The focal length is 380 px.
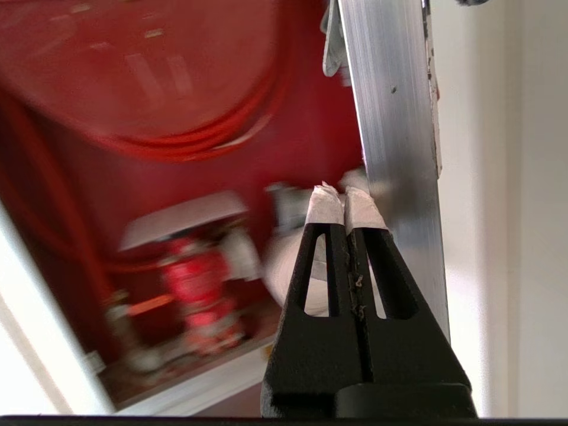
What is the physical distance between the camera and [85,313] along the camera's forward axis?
2.207 ft

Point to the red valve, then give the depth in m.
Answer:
(194, 290), 0.679 m

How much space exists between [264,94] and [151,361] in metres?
0.523

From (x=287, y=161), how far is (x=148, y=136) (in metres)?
0.310

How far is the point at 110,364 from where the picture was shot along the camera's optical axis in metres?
0.718

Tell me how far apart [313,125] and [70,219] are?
0.470 meters

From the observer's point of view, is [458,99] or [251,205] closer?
[458,99]

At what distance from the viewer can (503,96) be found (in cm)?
50.5

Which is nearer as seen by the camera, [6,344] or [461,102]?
[461,102]

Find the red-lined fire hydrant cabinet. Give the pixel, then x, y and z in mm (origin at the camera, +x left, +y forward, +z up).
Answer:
[106,177], at (311, 694, 63)

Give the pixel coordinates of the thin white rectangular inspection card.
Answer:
(183, 220)

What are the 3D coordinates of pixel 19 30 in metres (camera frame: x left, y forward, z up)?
(0.317, 0.478, 0.219)

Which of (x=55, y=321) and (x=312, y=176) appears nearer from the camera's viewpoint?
(x=55, y=321)

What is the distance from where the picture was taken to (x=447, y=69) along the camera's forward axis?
555 millimetres

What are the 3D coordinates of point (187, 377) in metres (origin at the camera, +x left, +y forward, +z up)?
(0.169, 0.686, -0.289)

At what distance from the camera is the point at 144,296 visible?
716 mm

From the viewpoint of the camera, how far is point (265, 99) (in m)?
0.638

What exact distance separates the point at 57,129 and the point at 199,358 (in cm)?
46.6

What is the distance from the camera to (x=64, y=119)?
52.1cm

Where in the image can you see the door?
(396, 147)

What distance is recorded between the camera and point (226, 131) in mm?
655
